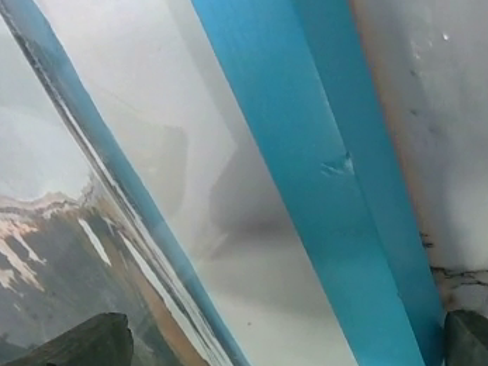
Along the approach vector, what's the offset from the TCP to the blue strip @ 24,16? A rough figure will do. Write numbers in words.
Two inches.
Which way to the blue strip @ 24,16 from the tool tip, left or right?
Left.
